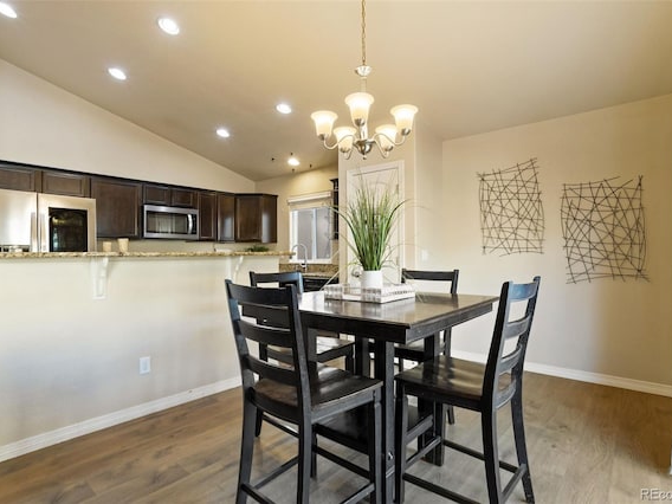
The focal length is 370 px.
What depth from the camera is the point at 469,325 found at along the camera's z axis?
13.3ft

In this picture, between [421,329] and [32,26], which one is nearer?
[421,329]

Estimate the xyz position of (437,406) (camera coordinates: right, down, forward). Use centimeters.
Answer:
(56, 85, 201)

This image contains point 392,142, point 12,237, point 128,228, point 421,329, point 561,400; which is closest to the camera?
point 421,329

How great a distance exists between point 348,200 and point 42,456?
3296mm

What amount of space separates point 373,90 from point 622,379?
3378mm

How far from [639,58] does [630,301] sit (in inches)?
76.2

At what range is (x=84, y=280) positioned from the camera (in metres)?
2.44

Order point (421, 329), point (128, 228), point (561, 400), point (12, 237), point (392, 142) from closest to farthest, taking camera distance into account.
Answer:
point (421, 329)
point (392, 142)
point (561, 400)
point (12, 237)
point (128, 228)

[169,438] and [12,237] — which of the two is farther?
[12,237]

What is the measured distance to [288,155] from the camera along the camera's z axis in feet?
17.1

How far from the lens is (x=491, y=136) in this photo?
12.7 feet

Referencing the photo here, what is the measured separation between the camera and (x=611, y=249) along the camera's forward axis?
3.26m

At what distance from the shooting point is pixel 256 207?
593cm

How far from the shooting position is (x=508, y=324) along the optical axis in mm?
1434

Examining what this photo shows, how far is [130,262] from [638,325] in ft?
13.6

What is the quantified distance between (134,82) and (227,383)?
3.35m

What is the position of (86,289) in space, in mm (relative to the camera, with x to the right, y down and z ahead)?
(-1653, 247, 2453)

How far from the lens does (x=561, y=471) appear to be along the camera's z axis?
1968 mm

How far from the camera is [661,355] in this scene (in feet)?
9.95

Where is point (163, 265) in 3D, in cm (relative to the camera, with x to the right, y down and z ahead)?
(-131, 10, 282)

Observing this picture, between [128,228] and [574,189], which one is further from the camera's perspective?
[128,228]

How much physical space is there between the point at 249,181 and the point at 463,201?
3.82m
